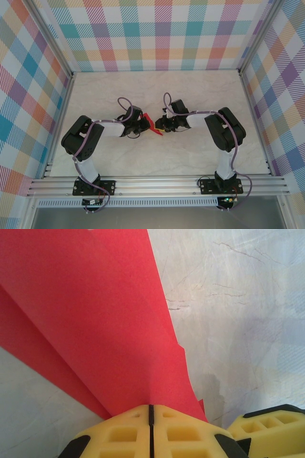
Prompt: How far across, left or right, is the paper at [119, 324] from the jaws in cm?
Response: Left: 1.3 cm.

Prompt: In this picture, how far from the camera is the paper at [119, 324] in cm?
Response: 7.7 cm.

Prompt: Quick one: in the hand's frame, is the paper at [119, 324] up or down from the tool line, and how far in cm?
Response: Up: 4.6 cm.

